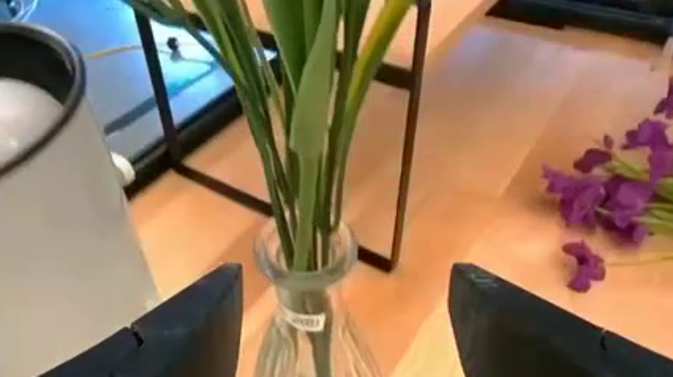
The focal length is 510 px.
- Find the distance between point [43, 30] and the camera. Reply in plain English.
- In camera coordinates, point [43, 30] has a depth of 181 mm.
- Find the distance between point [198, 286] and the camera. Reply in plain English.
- In camera coordinates, point [198, 286] has a depth of 90 mm.
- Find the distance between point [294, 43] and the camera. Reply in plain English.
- In camera coordinates, point [294, 43] has a depth of 117 mm.
